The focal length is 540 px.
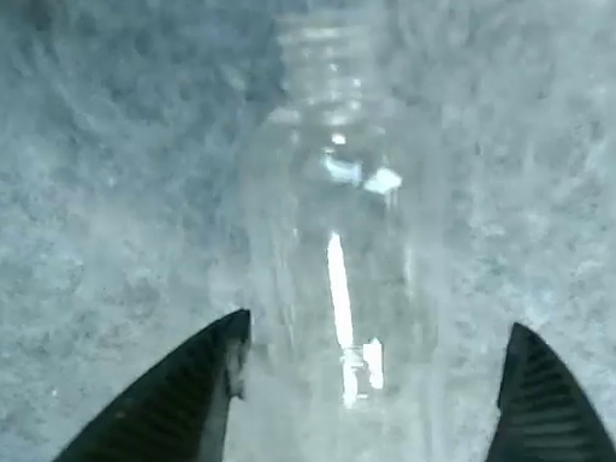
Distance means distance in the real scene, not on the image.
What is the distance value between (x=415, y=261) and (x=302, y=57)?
58mm

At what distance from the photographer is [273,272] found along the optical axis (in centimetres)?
14.3

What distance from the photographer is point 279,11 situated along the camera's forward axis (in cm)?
11.6

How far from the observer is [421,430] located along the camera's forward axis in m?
0.16

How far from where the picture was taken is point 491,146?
4.97 inches

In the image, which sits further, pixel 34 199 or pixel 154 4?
pixel 34 199

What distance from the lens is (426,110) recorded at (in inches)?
4.85

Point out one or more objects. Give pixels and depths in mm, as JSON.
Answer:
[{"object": "bare bottle", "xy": [338, 278], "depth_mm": 143}]

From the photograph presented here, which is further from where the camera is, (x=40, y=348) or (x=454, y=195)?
(x=40, y=348)

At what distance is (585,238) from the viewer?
5.32 inches

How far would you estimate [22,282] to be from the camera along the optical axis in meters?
0.15

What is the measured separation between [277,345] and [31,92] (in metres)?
0.09

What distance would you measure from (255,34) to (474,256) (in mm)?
76

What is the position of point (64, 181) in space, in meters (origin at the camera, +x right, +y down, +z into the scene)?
(-0.060, -0.012, 0.134)

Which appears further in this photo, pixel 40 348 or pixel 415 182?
pixel 40 348

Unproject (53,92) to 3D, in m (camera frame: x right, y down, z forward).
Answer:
(-0.058, -0.032, 0.125)

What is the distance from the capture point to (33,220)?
0.456 feet

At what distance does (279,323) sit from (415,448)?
6.0 centimetres
